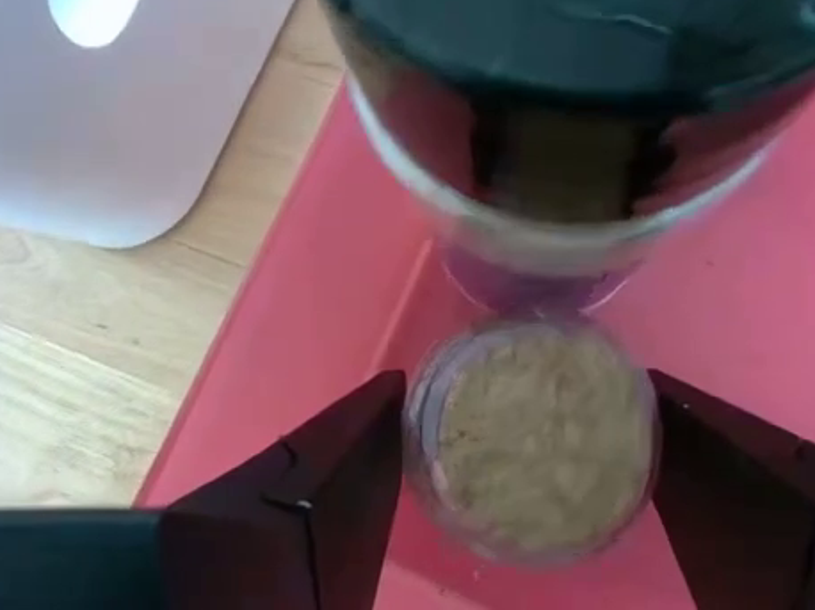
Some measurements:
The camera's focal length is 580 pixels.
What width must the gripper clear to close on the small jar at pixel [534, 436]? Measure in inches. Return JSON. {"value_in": 1.5}
